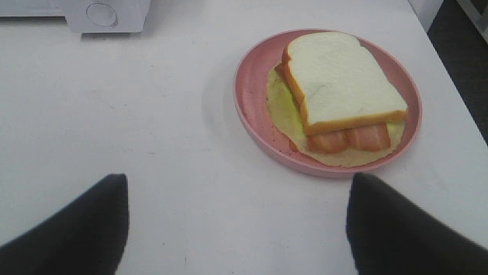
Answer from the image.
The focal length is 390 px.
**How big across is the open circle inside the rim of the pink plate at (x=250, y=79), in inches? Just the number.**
7.8

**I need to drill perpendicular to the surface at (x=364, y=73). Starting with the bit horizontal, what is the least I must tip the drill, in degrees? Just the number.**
89

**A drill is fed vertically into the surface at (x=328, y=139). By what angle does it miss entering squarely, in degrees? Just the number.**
38

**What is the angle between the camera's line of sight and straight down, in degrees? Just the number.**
35

